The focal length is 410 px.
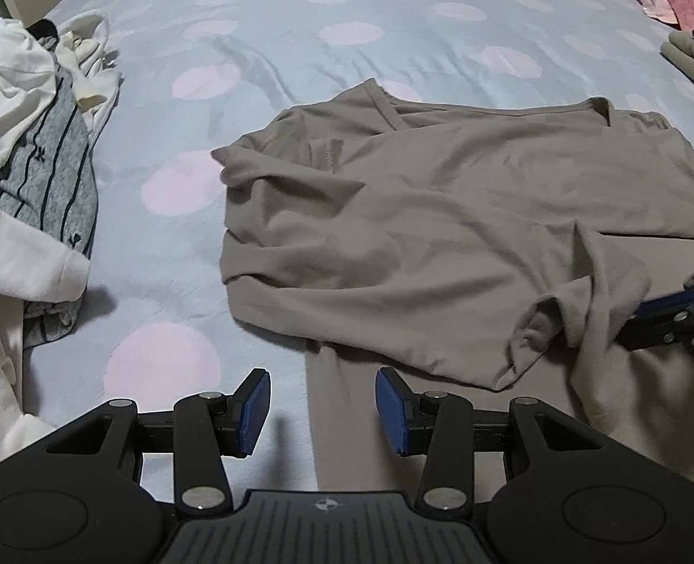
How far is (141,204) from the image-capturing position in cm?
27.2

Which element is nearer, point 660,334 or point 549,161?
point 660,334

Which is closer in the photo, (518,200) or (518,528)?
(518,528)

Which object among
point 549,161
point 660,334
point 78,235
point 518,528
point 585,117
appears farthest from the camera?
point 585,117

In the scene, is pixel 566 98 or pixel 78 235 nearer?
pixel 78 235

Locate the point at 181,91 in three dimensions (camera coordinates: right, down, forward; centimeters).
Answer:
(-16.1, -18.8, 35.1)

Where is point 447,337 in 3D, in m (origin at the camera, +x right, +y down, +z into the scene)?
(0.053, 0.029, 0.211)

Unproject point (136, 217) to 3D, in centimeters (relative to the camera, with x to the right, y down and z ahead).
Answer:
(-15.1, -4.7, 26.5)

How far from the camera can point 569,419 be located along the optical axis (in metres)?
0.085

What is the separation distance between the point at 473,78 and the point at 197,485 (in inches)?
15.75

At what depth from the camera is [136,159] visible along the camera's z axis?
299mm

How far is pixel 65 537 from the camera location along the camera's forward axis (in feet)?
0.136

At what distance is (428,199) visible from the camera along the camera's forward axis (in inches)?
9.68

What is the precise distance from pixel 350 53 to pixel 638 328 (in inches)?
14.05

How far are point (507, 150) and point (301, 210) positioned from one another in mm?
166

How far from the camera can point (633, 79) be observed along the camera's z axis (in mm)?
387

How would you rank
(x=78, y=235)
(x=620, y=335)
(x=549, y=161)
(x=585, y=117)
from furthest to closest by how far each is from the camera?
1. (x=585, y=117)
2. (x=549, y=161)
3. (x=78, y=235)
4. (x=620, y=335)

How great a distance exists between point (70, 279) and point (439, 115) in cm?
28.4

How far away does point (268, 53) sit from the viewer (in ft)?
1.251

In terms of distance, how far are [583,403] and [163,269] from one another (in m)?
0.257

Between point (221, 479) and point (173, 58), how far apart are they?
0.476 m

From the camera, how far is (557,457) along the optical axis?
6.8cm

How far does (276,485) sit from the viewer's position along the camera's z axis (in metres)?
0.178
